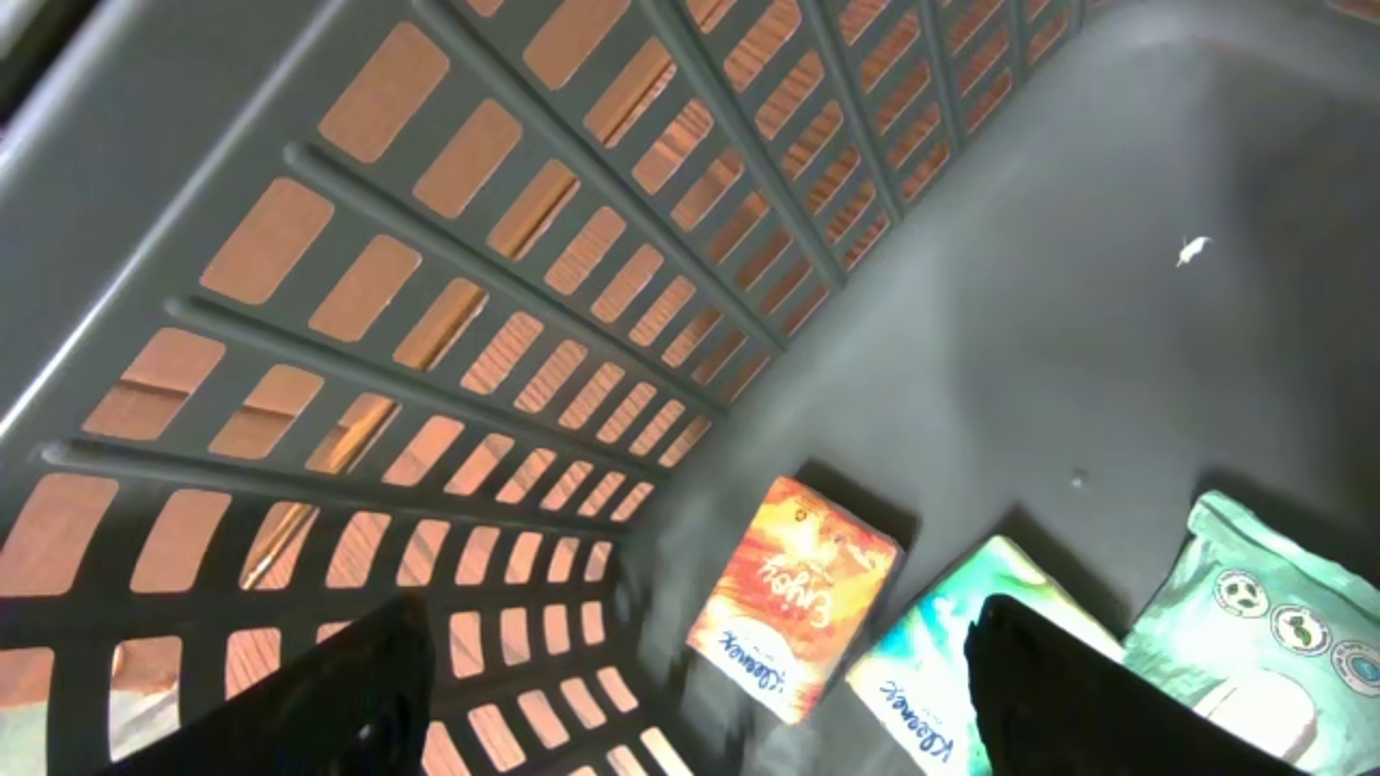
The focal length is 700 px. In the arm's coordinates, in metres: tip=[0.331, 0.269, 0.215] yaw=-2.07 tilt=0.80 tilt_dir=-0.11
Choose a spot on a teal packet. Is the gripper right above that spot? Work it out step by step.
Teal packet: at (947, 645)
Spot straight below the gripper: (859, 607)
Offset right in the image ≈ 0.028 m
Offset up in the image ≈ -0.012 m
Image right, in the arm's axes = (cos(yaw), sin(yaw)) = (cos(-2.07), sin(-2.07)) = (-0.479, -0.878)
Image up, in the arm's axes = (-sin(yaw), cos(yaw)) = (0.878, -0.479)
Move = offset right · image right + offset up · image up = 0.028 · (-0.479, -0.878) + (-0.012) · (0.878, -0.479) = (-0.024, -0.019) m
Goal = tip + move = (0.331, 0.269) + (-0.024, -0.019) = (0.307, 0.250) m
Distance to move = √((-0.024)² + (-0.019)²) = 0.031 m
Lined up (within 0.02 m)? 0.031 ≥ 0.02, so no
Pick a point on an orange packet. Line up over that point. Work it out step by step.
Orange packet: at (796, 593)
Spot straight below the gripper: (859, 607)
Offset right in the image ≈ -0.022 m
Offset up in the image ≈ 0.004 m
Image right, in the arm's axes = (cos(yaw), sin(yaw)) = (cos(-2.07), sin(-2.07)) = (-0.479, -0.878)
Image up, in the arm's axes = (-sin(yaw), cos(yaw)) = (0.878, -0.479)
Move = offset right · image right + offset up · image up = -0.022 · (-0.479, -0.878) + 0.004 · (0.878, -0.479) = (0.014, 0.017) m
Goal = tip + move = (0.331, 0.269) + (0.014, 0.017) = (0.345, 0.286) m
Distance to move = √(0.014² + 0.017²) = 0.022 m
Already lined up (within 0.02 m)? 0.022 ≥ 0.02, so no
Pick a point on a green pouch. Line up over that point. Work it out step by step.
Green pouch: at (1273, 626)
Spot straight below the gripper: (859, 607)
Offset right in the image ≈ 0.116 m
Offset up in the image ≈ -0.003 m
Image right, in the arm's axes = (cos(yaw), sin(yaw)) = (cos(-2.07), sin(-2.07)) = (-0.479, -0.878)
Image up, in the arm's axes = (-sin(yaw), cos(yaw)) = (0.878, -0.479)
Move = offset right · image right + offset up · image up = 0.116 · (-0.479, -0.878) + (-0.003) · (0.878, -0.479) = (-0.058, -0.100) m
Goal = tip + move = (0.331, 0.269) + (-0.058, -0.100) = (0.273, 0.169) m
Distance to move = √((-0.058)² + (-0.100)²) = 0.116 m
Already lined up (within 0.02 m)? 0.116 ≥ 0.02, so no
